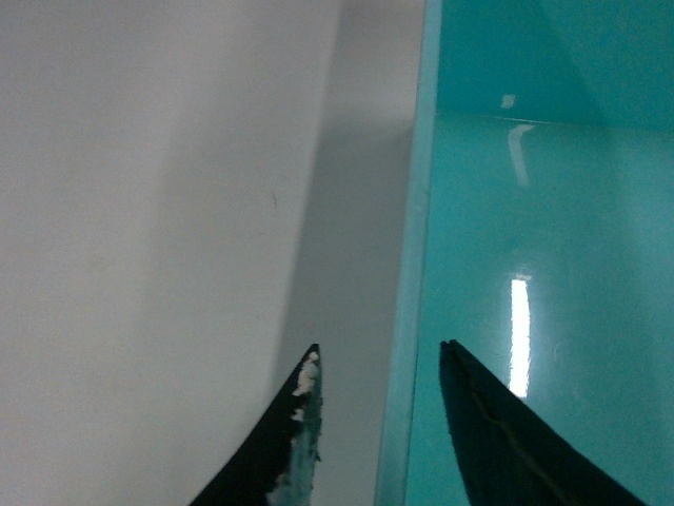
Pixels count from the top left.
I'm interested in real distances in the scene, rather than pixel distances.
### How far is it from pixel (x=18, y=284) over to pixel (x=253, y=227)? Roughly is fine. Don't use digits.
eleven centimetres

### How far is it from pixel (x=37, y=140) over to pixel (x=5, y=455)? Roughly is fine. Don't use digits.
fifteen centimetres

### How far is it from pixel (x=515, y=284) over to pixel (x=253, y=183)? Roughly is fine. Don't use digits.
thirteen centimetres

### Could you figure out which of pixel (x=5, y=455) and pixel (x=18, y=284) is farther away?
pixel (x=18, y=284)

### depth from camera for pixel (x=253, y=183)
Roughly is fine. Don't use digits.
twenty-one centimetres

### depth check: pixel (x=515, y=284) beyond pixel (x=37, y=140)? (yes/no)
no

### Depth of pixel (x=613, y=110) from the viewer? Roughly is fine. Don't use digits.
nineteen centimetres

